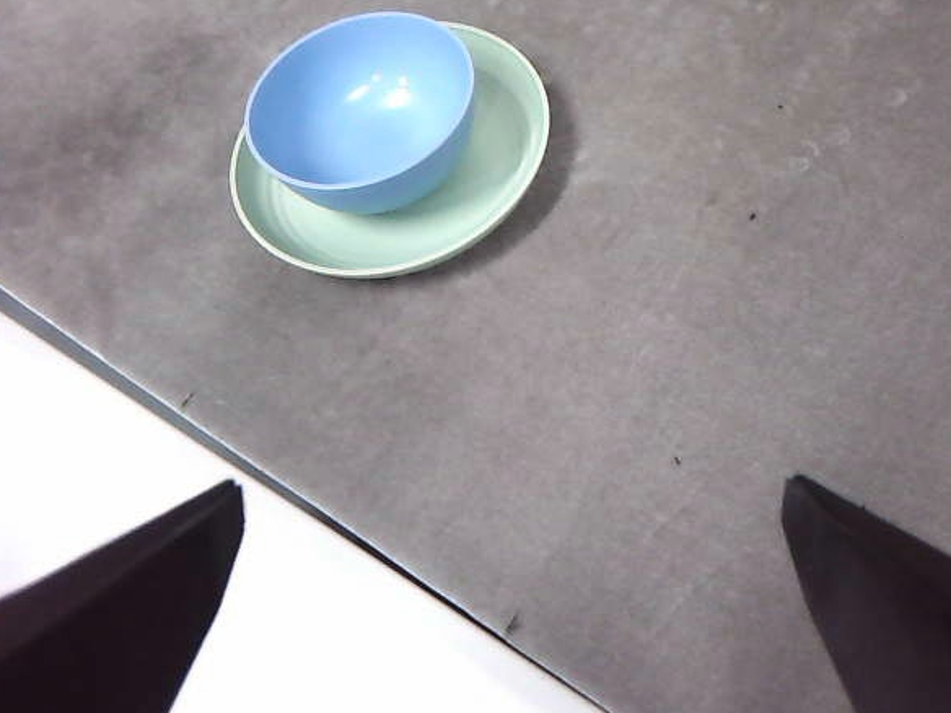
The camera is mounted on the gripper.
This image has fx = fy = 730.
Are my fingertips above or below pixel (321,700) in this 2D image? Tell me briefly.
The fingertips appear above pixel (321,700) in the 2D image.
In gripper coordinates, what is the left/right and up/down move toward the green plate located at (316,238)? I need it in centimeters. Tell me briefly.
Move the gripper 11.9 centimetres left and 4.0 centimetres down.
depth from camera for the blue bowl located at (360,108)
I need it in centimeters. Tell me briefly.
It's about 47.4 centimetres away.
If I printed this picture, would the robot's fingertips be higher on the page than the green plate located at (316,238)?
No.
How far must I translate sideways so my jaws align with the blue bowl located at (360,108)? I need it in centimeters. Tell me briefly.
Looks like 9.8 centimetres left.
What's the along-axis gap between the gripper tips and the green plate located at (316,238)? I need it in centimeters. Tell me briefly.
33.0 centimetres forward.
